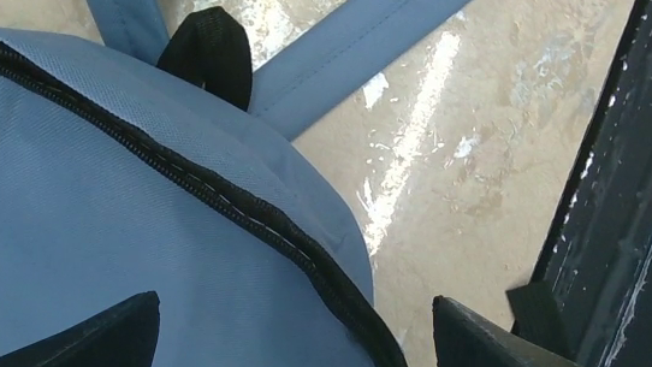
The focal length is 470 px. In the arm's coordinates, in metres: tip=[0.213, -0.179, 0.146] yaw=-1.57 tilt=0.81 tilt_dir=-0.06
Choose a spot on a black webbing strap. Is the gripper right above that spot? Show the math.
Black webbing strap: pixel (206, 54)
Going straight down, the gripper lands at: (287, 260)
Error right in the picture ≈ -0.040 m
Error up in the picture ≈ 0.103 m
Picture right, in the arm's axes = (cos(yaw), sin(yaw)) = (cos(-1.57), sin(-1.57)) = (0.001, -1.000)
Picture up, in the arm's axes = (-sin(yaw), cos(yaw)) = (1.000, 0.001)
Move = error right × picture right + error up × picture up = -0.040 × (0.001, -1.000) + 0.103 × (1.000, 0.001) = (0.103, 0.040) m
Target = tip + move = (0.213, -0.179) + (0.103, 0.040) = (0.316, -0.139) m
Length of the move = √(0.103² + 0.040²) = 0.110 m
Lined up (within 0.02 m)? 0.110 ≥ 0.02, so no
